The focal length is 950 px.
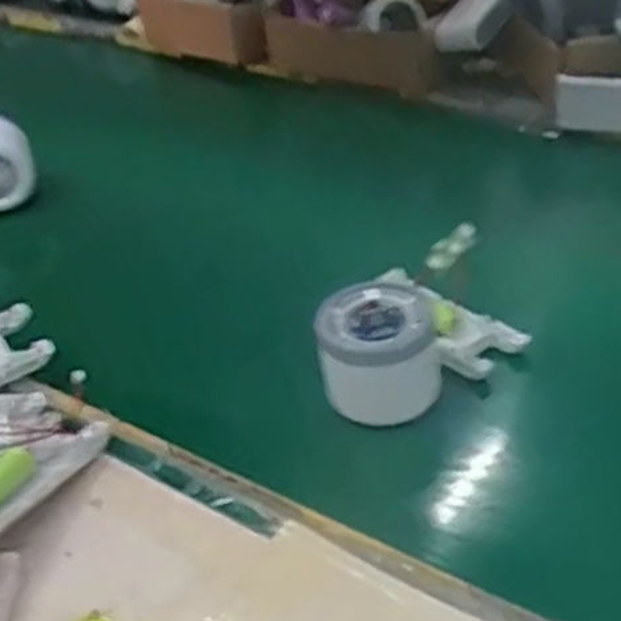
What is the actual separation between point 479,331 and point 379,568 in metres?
0.176

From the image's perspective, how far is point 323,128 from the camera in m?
0.905

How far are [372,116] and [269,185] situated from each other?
0.132m

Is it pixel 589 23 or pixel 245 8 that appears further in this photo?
pixel 245 8

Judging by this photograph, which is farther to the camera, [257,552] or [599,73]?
[599,73]

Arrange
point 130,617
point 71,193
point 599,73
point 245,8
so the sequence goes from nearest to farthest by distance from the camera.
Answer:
point 130,617, point 599,73, point 71,193, point 245,8

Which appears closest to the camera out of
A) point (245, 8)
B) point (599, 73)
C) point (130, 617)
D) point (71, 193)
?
point (130, 617)

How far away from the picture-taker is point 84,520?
444mm

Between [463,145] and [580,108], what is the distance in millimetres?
171

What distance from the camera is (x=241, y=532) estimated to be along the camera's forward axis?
42.2 cm

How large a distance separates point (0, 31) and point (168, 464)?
2.956 feet

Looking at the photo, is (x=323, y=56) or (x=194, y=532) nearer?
(x=194, y=532)

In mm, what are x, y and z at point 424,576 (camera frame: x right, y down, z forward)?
(48, 111, 391)

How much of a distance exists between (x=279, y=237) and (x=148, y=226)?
137 millimetres

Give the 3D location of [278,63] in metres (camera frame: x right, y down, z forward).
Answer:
(-0.029, -0.228, 0.896)

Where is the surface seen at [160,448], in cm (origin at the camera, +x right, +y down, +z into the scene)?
(-7.5, 7.0, 48.2)

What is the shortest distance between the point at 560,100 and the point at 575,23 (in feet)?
0.320

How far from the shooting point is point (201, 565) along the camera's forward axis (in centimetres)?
40.8

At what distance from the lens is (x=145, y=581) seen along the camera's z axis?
40.8 centimetres

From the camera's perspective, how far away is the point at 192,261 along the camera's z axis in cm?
96.4

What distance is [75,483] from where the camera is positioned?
46.0cm

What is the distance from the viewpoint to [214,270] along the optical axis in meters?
0.975

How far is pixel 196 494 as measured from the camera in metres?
0.446
